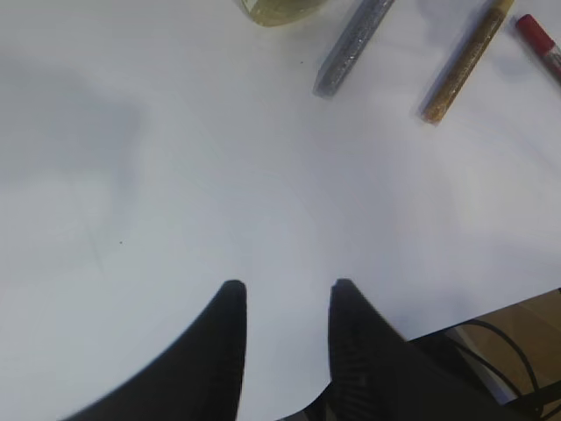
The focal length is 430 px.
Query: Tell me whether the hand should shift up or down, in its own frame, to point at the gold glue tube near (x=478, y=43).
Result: Move up.
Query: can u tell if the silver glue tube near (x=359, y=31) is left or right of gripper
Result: Right!
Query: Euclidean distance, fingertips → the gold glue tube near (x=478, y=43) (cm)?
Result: My estimate: 29.7 cm.
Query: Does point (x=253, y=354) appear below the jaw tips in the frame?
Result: Yes.
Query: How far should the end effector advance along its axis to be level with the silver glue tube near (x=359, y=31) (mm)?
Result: 228 mm ahead.
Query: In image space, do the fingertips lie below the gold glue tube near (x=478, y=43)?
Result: Yes.
